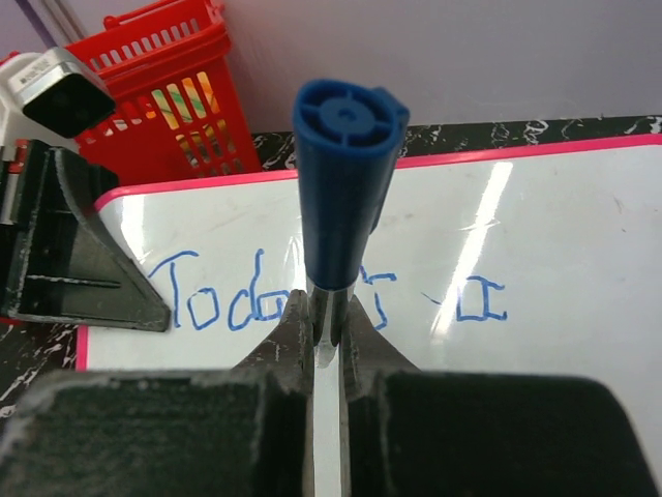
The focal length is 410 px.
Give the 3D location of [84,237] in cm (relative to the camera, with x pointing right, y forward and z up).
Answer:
(-14.2, 22.6, 0.9)

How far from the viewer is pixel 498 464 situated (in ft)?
0.10

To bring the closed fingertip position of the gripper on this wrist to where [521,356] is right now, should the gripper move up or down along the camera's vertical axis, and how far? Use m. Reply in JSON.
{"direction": "down", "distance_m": 0.033}

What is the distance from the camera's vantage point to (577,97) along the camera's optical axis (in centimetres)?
51.2

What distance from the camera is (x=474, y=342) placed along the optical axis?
8.33 inches

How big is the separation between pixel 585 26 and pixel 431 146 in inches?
8.55

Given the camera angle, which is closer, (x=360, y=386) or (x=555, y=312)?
(x=360, y=386)

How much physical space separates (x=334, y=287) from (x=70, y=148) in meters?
0.27

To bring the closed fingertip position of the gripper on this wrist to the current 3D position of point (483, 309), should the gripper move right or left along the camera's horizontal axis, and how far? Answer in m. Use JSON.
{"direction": "right", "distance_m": 0.080}

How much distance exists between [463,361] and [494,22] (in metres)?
0.45

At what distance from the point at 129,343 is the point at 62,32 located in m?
0.74

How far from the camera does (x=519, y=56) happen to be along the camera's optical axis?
502 millimetres

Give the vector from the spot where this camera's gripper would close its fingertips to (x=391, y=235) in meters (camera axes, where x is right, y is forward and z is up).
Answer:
(0.034, 0.084, 0.029)

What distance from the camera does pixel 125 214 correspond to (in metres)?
0.24

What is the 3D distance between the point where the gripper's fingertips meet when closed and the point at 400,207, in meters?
0.10

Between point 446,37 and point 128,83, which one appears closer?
point 128,83

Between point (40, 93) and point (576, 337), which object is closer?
point (576, 337)

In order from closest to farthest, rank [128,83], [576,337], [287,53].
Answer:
[576,337], [128,83], [287,53]

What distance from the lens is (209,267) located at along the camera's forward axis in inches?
9.06

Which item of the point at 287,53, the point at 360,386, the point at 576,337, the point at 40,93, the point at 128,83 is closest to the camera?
the point at 360,386

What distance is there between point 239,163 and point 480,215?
329 millimetres

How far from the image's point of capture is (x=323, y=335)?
0.12 metres

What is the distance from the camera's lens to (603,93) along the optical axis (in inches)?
19.58

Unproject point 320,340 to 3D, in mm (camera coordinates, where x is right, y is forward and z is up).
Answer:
(-5, 124, -27)

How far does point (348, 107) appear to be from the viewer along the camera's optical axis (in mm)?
48

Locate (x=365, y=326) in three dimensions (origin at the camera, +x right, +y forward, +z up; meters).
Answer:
(0.008, 0.110, -0.020)

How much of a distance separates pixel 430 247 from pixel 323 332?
0.415ft
